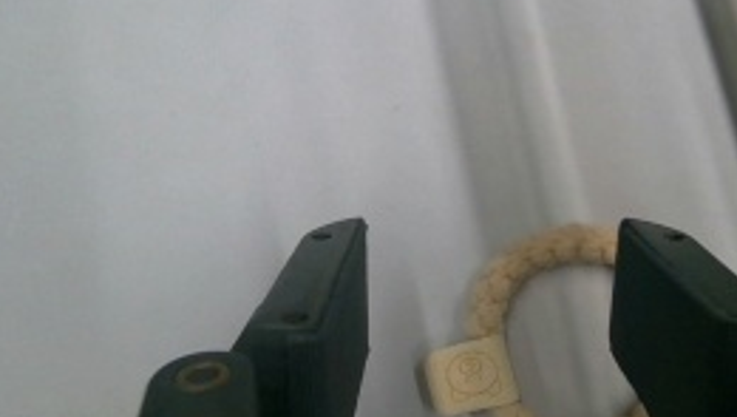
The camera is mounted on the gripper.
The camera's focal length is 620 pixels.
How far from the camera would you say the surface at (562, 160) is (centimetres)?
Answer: The scene depth at the surface at (562, 160) is 14.2 cm.
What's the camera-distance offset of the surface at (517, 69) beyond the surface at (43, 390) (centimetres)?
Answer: Behind the surface at (43, 390), at a greater camera distance, sits the surface at (517, 69), by 2.1 cm.
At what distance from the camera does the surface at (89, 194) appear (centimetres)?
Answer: Measured from the camera, the surface at (89, 194) is 13.4 cm away.
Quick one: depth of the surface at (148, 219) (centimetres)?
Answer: The distance between the lens and the surface at (148, 219) is 13.4 cm.
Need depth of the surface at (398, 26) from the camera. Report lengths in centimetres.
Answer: The depth of the surface at (398, 26) is 14.7 cm.
